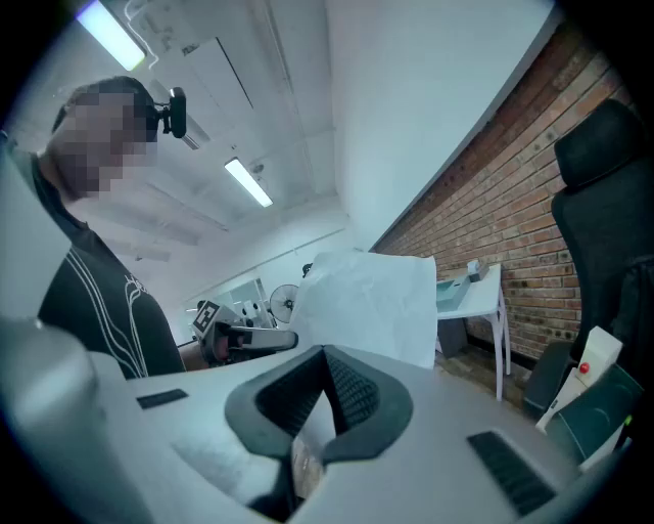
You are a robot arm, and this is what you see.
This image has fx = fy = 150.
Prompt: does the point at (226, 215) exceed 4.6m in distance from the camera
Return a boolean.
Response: false

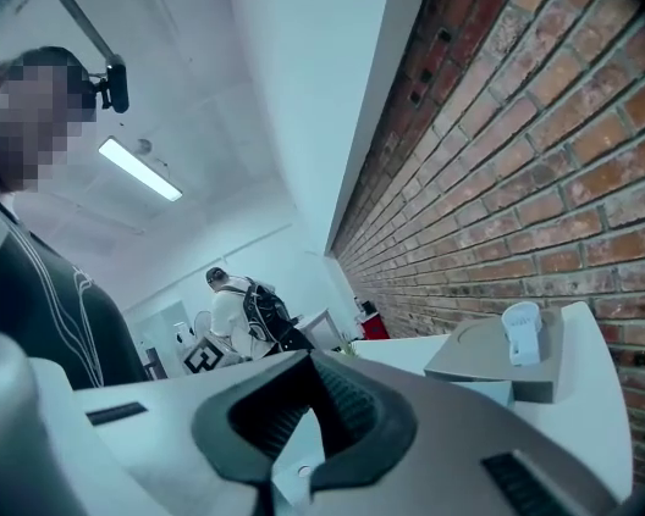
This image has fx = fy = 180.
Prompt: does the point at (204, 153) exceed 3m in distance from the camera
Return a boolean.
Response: false

